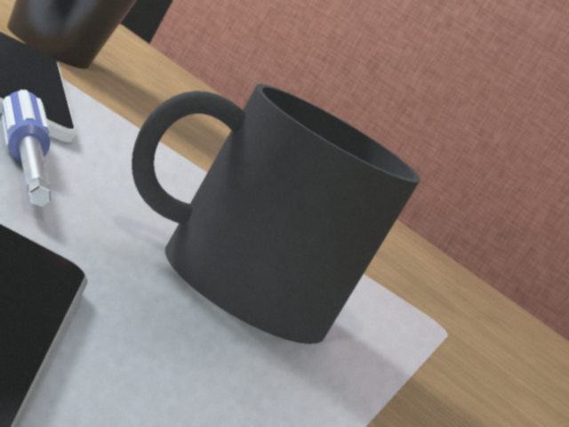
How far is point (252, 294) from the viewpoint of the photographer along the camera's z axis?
0.521 meters

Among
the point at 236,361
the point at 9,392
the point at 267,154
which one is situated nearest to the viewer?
the point at 9,392

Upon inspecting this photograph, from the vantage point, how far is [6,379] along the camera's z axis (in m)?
0.346

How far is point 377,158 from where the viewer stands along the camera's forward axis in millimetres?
579

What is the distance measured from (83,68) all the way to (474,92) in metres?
0.317

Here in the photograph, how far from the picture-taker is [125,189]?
2.006ft

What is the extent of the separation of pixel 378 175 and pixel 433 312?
0.221 m

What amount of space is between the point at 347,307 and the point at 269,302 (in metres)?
0.114

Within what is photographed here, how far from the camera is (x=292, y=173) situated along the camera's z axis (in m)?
0.510

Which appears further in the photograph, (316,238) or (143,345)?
(316,238)

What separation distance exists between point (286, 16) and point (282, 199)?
22.03 inches

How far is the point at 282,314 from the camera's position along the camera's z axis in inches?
20.70

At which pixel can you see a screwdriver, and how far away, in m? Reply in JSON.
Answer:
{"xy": [28, 141], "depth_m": 0.546}

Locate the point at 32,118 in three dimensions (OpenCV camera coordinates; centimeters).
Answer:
(-11.4, -4.3, 56.0)

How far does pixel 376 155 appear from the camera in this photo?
580mm

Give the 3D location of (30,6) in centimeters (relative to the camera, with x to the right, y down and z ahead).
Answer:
(-16.2, -13.2, 78.6)

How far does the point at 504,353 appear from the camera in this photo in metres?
0.718

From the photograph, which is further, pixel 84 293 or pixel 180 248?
pixel 180 248
